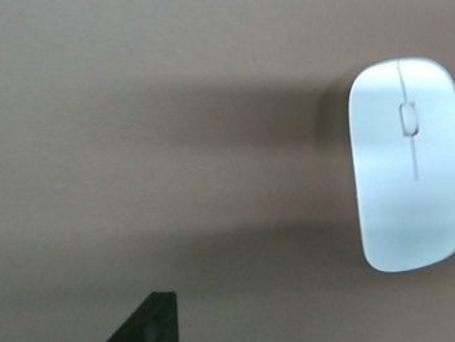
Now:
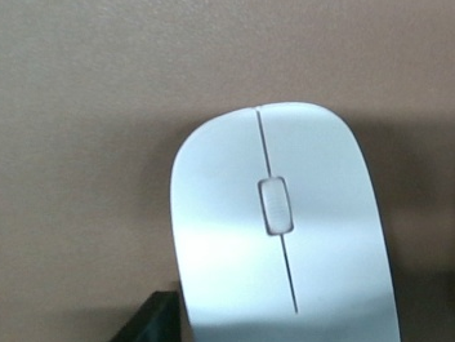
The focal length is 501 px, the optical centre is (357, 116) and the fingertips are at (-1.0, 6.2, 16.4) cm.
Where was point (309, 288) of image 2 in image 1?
[425, 166]
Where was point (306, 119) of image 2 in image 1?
[425, 68]
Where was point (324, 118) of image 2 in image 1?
[435, 68]
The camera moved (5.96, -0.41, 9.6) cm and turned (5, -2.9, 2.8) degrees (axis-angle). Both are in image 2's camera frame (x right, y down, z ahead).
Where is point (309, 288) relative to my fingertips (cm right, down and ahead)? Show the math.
Match in image 1: (425, 166)
Lens distortion: small
With the camera's turn undone = (425, 166) rotated by (-5, 2.9, -2.8) degrees = (456, 207)
Disparity in x = 456 - 309 = 147 px
Pixels from centre = 456 - 357 = 99 px
Depth = (focal length * move right - pixels from centre * move ahead) / disparity = (501 * 5.96 - 99 * 9.6) / 147 = (2985.96 - 950.4) / 147 = 2035.56 / 147 = 13.8 cm
Right of the camera = (x - centre x) * depth / focal length = (309 - 357) * 13.8 / 501 = -1.3 cm
Down from the camera = (y - centre y) * depth / focal length = (288 - 116) * 13.8 / 501 = 4.7 cm
Offset = (right, down, depth) - fingertips = (-1.3, 4.7, 13.8) - (-1.0, 6.2, 16.4) = (-0.3, -1.5, -2.6) cm
Between the fingers? maybe
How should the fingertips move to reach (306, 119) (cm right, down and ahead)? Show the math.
Match in image 1: (425, 68)
Lens distortion: small
With the camera's turn undone = (425, 68) rotated by (-5, 2.9, -2.8) degrees = (449, 108)
Disparity in x = 449 - 306 = 143 px
Pixels from centre = 449 - 357 = 92 px
Depth = (focal length * move right - pixels from centre * move ahead) / disparity = (501 * 5.96 - 92 * 9.6) / 143 = (2985.96 - 883.2) / 143 = 2102.76 / 143 = 14.7 cm
Right of the camera = (x - centre x) * depth / focal length = (306 - 357) * 14.7 / 501 = -1.5 cm
Down from the camera = (y - centre y) * depth / focal length = (119 - 116) * 14.7 / 501 = 0.1 cm
Offset = (right, down, depth) - fingertips = (-1.5, 0.1, 14.7) - (-1.0, 6.2, 16.4) = (-0.5, -6.1, -1.7) cm
Between the fingers? no
